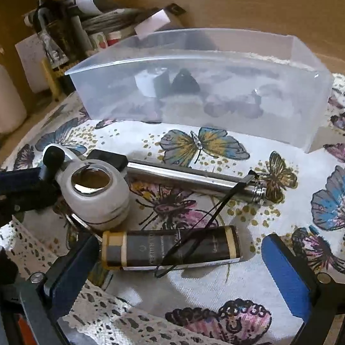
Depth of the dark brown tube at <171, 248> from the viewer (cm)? 10.0 cm
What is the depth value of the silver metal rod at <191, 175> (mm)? 138 mm
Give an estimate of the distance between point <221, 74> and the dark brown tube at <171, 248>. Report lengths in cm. 12.5 cm
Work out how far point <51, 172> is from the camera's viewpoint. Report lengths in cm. 14.5 cm
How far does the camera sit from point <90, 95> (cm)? 19.9 cm
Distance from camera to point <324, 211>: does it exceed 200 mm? no
